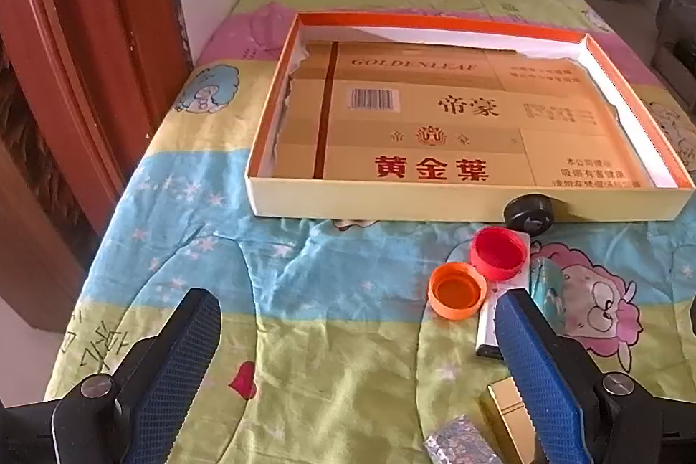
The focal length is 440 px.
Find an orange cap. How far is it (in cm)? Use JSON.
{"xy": [457, 290], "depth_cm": 22.5}
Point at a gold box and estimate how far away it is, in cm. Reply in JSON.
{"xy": [520, 439], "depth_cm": 15.7}
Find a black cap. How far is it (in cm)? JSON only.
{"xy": [529, 214], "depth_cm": 24.0}
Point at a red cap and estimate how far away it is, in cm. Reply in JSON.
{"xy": [499, 252], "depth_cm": 22.8}
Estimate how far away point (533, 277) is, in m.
0.222
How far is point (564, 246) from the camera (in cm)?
24.8
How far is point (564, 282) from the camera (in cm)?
23.1
